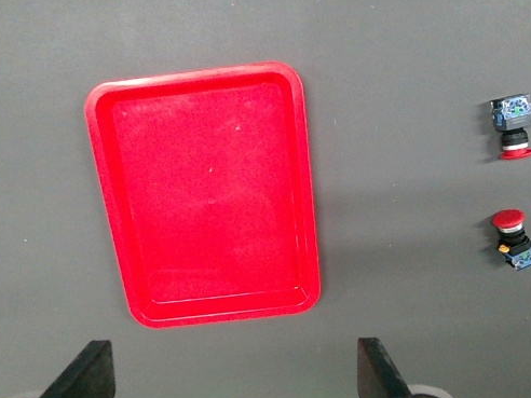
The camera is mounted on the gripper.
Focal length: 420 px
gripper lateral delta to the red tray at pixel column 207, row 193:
6.5 centimeters left.
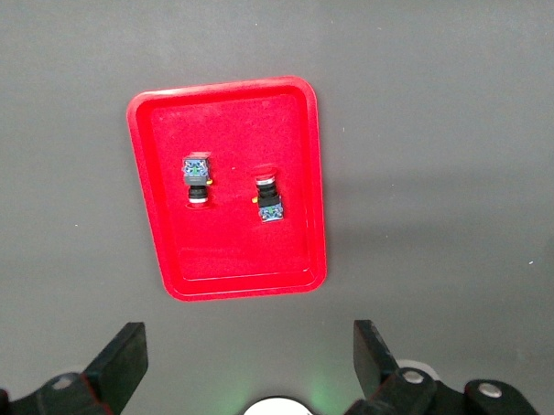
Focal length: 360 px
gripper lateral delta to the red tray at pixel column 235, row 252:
5.3 centimeters left.
